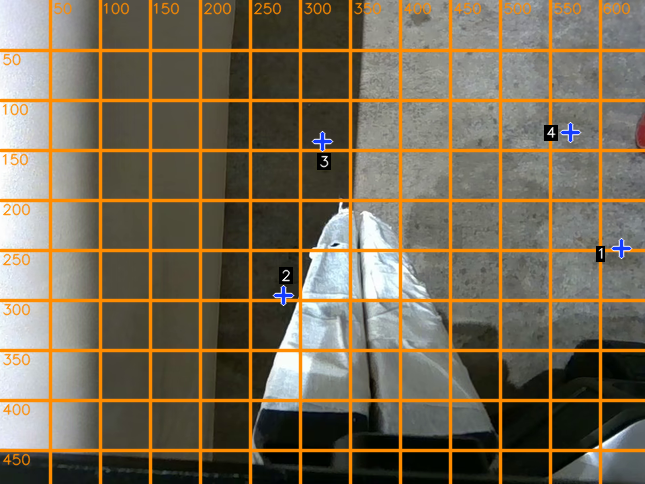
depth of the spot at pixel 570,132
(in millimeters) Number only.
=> 551
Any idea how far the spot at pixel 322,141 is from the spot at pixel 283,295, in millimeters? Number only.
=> 203
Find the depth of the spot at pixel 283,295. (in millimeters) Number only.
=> 567
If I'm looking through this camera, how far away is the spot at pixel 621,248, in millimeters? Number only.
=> 556
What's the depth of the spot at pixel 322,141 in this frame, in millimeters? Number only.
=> 557
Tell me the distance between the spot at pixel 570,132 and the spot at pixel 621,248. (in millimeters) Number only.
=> 161
